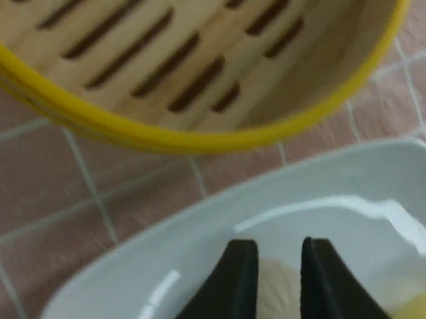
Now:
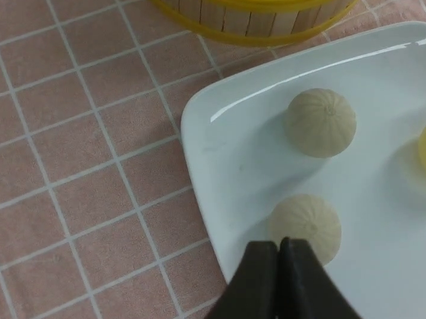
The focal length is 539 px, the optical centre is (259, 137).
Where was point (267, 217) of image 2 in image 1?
out of view
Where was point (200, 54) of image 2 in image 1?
[67, 162]
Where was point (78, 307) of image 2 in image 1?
out of view
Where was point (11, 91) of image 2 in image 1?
out of view
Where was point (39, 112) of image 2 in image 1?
out of view
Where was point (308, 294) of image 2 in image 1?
on the gripper
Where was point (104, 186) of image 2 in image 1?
out of view
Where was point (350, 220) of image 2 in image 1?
out of view
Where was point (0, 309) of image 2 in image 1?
out of view
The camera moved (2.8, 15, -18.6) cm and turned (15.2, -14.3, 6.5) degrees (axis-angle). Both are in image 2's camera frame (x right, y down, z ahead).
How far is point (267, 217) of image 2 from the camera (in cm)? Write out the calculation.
In image 1: out of view, so can't triangulate
Estimated depth ~ 39.5 cm
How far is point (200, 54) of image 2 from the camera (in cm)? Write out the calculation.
In image 1: (67, 162)
Lens distortion: small
Without the rotation = (67, 162) rotated by (-15.2, 14.3, -6.5) degrees = (216, 320)
Shift in y = 320 - 54 = 266 px
Pixels from centre = 320 - 137 = 183 px
Depth = (focal length * move down - pixels from centre * move ahead) / shift = (539 * 15 - 183 * (-18.6)) / 266 = (8085 - (-3403.8)) / 266 = 11488.8 / 266 = 43.2 cm
